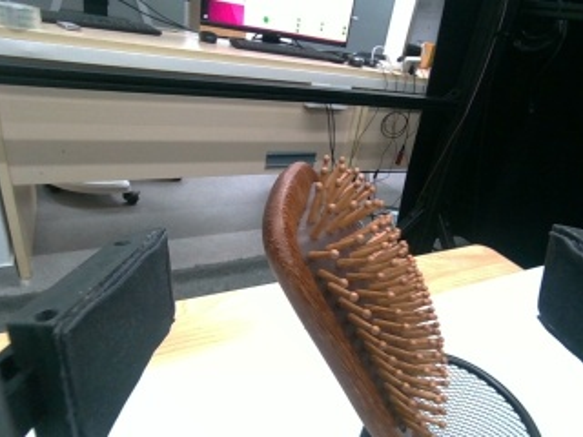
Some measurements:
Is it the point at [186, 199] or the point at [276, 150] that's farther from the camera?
The point at [186, 199]
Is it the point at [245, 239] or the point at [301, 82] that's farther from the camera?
The point at [245, 239]
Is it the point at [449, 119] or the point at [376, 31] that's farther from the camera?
The point at [376, 31]
